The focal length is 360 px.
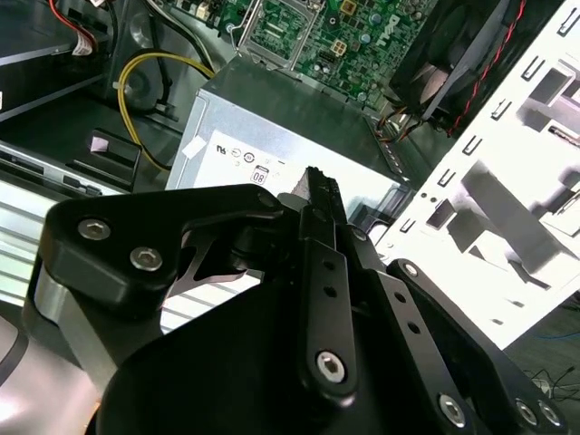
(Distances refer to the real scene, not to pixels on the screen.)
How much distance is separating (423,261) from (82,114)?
409mm

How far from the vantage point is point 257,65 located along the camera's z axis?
1.016 ft

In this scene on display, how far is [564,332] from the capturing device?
173.7 cm

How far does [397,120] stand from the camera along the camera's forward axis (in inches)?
12.05

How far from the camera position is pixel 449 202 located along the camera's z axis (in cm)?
37.9

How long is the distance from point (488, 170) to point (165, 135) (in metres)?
0.338

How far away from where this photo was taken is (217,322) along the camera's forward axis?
7.4 cm

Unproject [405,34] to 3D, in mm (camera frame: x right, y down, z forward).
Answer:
(100, -155, 305)

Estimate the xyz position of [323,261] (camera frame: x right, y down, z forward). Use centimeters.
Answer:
(0.9, 1.2, 9.3)

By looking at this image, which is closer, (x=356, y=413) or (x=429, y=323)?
(x=356, y=413)

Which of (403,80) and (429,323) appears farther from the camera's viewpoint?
(403,80)

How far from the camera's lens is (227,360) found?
0.066 m

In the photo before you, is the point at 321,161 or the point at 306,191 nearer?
the point at 306,191

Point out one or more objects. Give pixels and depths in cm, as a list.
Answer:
- dark fan [453, 45]: 20.6 cm

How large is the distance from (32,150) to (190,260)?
0.187 meters

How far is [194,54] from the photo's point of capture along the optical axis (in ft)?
1.073

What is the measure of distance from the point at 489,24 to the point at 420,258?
1.063 feet

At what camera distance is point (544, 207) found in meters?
0.400
